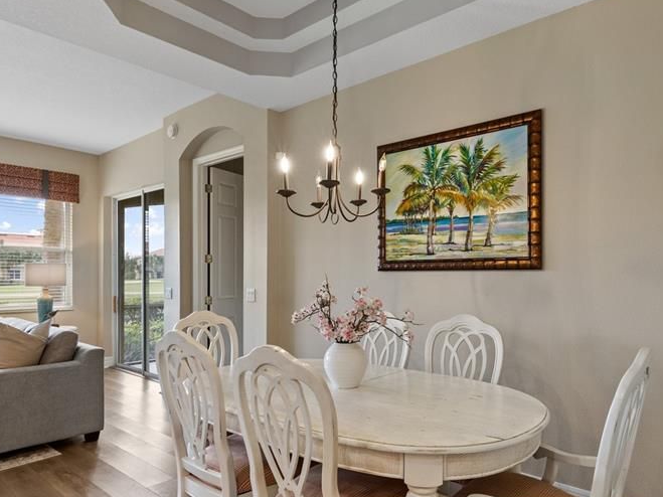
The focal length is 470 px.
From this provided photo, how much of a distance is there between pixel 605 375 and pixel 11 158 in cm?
658

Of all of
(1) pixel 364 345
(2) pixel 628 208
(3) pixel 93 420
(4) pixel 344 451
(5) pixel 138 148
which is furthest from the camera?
(5) pixel 138 148

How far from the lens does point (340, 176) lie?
356 centimetres

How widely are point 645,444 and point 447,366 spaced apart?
3.53 ft

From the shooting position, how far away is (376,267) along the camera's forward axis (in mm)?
3298

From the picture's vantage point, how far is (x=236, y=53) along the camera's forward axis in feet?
11.0

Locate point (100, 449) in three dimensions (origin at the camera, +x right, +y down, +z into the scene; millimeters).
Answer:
(-1653, 1448, 3344)

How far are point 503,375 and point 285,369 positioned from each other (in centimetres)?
176

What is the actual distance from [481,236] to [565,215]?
48 centimetres

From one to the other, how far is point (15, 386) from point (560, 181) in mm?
3625

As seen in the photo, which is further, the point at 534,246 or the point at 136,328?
the point at 136,328

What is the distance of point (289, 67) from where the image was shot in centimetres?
343

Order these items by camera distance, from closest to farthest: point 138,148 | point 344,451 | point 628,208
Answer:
1. point 344,451
2. point 628,208
3. point 138,148

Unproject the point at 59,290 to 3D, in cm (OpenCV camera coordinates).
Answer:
(-349, 56, 621)

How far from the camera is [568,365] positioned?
93.3 inches

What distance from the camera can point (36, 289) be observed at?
6008 mm

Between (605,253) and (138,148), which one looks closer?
(605,253)

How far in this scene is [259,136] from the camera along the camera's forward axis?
413cm

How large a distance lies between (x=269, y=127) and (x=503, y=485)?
328cm

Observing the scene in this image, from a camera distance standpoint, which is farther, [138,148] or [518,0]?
[138,148]

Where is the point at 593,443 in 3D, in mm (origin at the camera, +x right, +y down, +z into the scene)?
(1334, 993, 2252)

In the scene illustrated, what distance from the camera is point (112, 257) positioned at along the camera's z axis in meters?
6.45

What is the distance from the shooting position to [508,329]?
103 inches
